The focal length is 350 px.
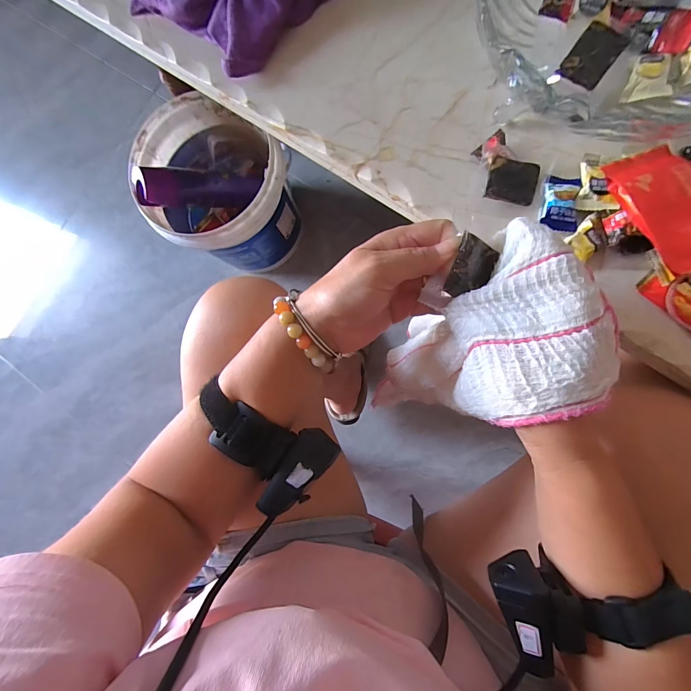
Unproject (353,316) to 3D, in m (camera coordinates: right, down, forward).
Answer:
(0.005, -0.019, 0.227)

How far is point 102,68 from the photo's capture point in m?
0.858

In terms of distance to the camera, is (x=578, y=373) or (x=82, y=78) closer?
(x=578, y=373)

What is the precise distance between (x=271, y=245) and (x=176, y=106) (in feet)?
0.882

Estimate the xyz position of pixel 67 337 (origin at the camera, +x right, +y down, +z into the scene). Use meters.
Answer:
(-0.703, -0.021, 0.875)

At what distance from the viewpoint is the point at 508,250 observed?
0.221m

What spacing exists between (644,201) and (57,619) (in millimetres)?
423

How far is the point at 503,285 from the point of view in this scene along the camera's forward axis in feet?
0.700

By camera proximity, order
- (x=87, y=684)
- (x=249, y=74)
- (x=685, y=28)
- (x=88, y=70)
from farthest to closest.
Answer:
(x=88, y=70) > (x=249, y=74) > (x=685, y=28) > (x=87, y=684)

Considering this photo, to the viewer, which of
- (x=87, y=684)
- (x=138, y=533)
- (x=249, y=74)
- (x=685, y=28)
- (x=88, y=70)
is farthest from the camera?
(x=88, y=70)

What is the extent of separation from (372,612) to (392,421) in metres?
0.504

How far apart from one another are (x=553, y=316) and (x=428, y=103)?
9.62 inches

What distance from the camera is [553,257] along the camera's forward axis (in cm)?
20.6

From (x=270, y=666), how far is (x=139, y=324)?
0.845 m

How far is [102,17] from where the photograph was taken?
1.230 ft

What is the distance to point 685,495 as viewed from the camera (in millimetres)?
242

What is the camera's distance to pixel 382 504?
2.481 feet

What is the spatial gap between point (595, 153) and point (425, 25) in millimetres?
193

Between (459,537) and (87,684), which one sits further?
(459,537)

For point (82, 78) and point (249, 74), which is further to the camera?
point (82, 78)

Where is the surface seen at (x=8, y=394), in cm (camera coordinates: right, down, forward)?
(-85.3, 12.3, 87.5)

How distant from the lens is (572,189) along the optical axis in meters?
0.287

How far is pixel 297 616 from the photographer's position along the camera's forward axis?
18.1cm
